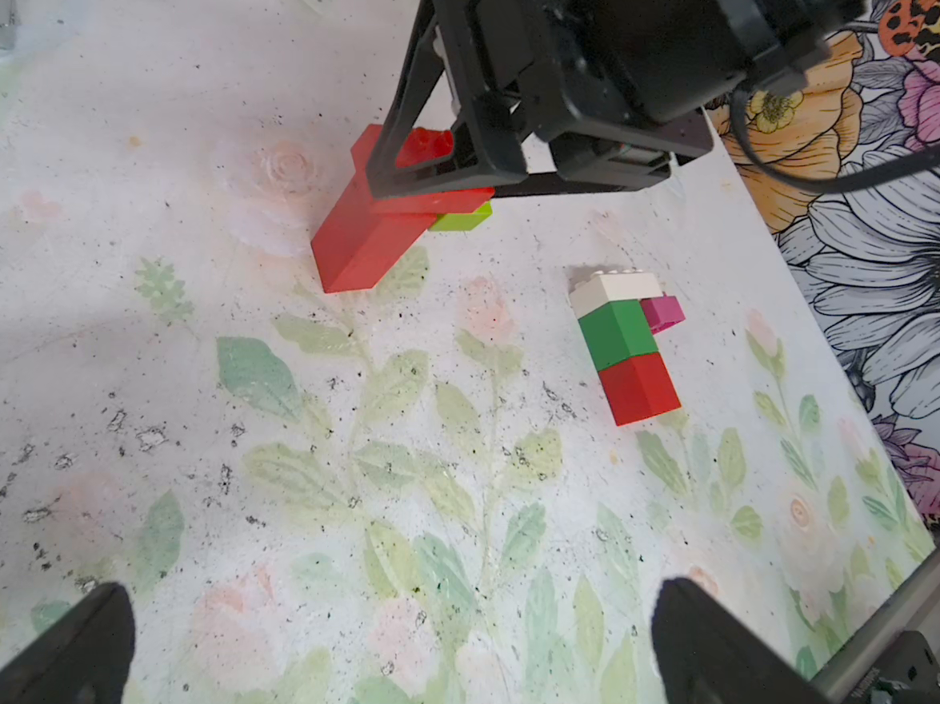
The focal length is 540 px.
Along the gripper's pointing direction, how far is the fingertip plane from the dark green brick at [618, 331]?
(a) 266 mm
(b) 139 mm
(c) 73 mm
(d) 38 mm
(a)
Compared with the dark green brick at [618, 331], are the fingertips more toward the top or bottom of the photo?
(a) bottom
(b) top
(a)
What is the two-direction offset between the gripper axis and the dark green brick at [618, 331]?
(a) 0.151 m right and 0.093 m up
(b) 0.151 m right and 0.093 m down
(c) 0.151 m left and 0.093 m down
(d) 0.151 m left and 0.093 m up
(b)
